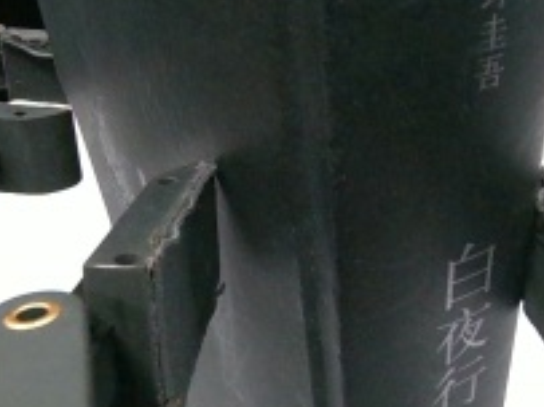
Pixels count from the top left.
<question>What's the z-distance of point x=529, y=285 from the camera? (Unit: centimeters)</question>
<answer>9.1 cm</answer>
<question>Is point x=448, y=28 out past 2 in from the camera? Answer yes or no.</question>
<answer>yes</answer>
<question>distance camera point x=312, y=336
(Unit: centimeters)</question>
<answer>8.3 cm</answer>
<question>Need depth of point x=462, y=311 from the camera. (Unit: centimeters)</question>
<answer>8.4 cm</answer>
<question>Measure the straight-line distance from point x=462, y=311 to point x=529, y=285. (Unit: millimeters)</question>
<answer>16 mm</answer>
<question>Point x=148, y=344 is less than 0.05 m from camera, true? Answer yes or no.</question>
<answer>no</answer>
